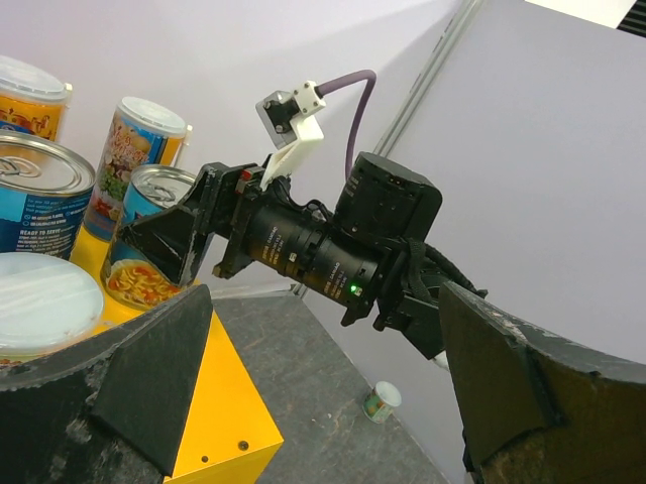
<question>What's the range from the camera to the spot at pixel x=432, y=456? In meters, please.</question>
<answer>0.937 m.</answer>
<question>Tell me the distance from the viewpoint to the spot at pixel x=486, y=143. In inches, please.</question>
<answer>35.0 in.</answer>
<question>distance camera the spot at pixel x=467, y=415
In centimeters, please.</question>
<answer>11.7 cm.</answer>
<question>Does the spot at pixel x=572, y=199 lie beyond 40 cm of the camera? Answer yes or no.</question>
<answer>Yes.</answer>
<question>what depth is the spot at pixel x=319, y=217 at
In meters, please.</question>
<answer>0.319 m.</answer>
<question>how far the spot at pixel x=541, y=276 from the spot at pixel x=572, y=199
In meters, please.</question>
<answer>0.166 m.</answer>
